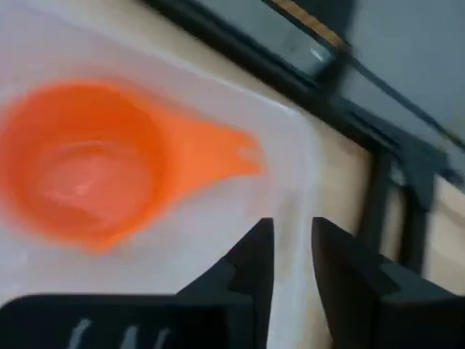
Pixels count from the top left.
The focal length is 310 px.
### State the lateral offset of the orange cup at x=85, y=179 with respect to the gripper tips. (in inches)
4.8 inches to the left.

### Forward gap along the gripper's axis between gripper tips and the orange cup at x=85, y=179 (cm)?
It's 9.0 centimeters.

